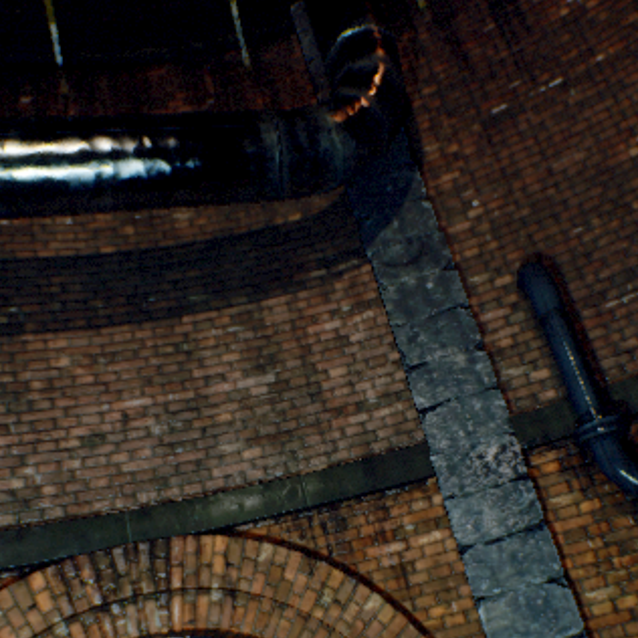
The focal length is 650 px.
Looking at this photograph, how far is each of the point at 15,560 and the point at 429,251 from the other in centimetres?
411

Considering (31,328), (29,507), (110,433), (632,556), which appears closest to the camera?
(632,556)

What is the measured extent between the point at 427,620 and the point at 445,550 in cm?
56

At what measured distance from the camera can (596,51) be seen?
622 centimetres

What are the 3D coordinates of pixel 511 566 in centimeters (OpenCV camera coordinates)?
(141, 182, 446)

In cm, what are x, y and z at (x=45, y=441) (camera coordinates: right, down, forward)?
(-218, 99, 507)

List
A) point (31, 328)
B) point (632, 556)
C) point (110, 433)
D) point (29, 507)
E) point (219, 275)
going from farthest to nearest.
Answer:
point (219, 275)
point (31, 328)
point (110, 433)
point (29, 507)
point (632, 556)

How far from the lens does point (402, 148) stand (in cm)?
633

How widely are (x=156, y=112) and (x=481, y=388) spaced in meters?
4.38

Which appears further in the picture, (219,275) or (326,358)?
(219,275)

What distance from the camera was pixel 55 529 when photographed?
4.61 meters

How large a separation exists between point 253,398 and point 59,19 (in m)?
4.28

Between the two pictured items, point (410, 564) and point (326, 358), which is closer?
point (410, 564)

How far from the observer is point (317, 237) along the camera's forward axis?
248 inches

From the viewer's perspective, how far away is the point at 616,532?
15.0 ft

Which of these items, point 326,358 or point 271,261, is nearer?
point 326,358

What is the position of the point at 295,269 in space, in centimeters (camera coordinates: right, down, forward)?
(-21, -40, 614)

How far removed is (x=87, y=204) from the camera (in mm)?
4733

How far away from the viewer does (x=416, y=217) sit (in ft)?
19.6

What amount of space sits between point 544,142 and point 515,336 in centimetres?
184

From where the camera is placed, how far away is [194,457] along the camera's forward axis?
5208 mm

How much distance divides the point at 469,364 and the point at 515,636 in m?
2.12

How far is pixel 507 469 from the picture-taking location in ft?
15.7
